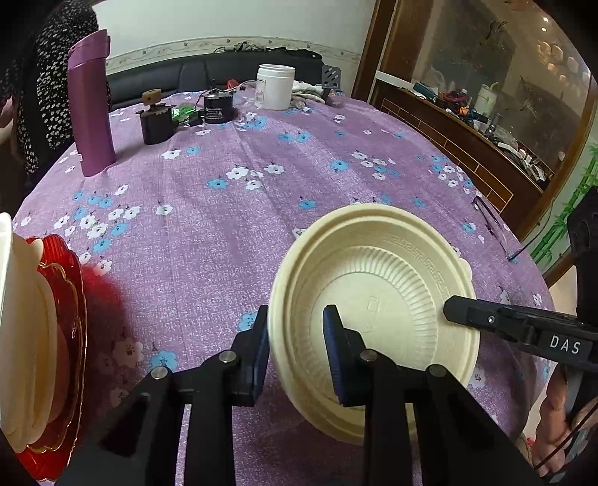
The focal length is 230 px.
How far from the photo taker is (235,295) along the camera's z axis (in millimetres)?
167

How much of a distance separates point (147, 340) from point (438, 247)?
0.726 ft

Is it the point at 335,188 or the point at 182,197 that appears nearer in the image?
the point at 182,197

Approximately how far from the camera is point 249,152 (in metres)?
0.301

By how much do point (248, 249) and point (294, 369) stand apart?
4.86 inches

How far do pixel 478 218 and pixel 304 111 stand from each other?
440mm

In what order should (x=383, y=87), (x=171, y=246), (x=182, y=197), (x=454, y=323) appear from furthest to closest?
(x=383, y=87) > (x=182, y=197) > (x=171, y=246) > (x=454, y=323)

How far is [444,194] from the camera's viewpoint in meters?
0.327

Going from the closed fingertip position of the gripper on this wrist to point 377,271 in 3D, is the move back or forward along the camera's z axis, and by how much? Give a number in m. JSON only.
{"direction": "forward", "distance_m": 0.035}

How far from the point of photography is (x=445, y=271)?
147mm

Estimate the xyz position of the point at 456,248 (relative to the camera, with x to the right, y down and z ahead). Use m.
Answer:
(0.210, -0.004, 0.251)

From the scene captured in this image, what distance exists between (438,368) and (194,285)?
16.7 centimetres

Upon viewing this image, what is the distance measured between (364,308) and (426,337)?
5.8cm

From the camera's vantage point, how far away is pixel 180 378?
0.069 metres

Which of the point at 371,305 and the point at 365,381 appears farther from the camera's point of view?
the point at 371,305

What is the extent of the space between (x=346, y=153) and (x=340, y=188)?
11.5 centimetres

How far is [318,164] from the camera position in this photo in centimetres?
30.5

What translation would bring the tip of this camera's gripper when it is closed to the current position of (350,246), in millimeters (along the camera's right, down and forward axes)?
(36, -39, 24)

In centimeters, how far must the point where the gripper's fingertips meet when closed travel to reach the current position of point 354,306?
5.0

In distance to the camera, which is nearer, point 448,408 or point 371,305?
point 448,408

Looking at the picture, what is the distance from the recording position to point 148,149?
0.284m

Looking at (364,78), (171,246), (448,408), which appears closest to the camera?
(448,408)

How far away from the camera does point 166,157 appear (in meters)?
0.270

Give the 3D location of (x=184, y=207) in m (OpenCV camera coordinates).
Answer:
(-0.118, -0.046, 0.215)

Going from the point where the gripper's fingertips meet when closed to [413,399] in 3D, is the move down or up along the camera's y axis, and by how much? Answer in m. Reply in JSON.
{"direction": "down", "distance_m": 0.022}

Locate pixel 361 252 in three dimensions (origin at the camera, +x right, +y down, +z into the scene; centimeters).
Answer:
(4.5, 0.1, 16.0)

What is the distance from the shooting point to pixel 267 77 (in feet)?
1.279
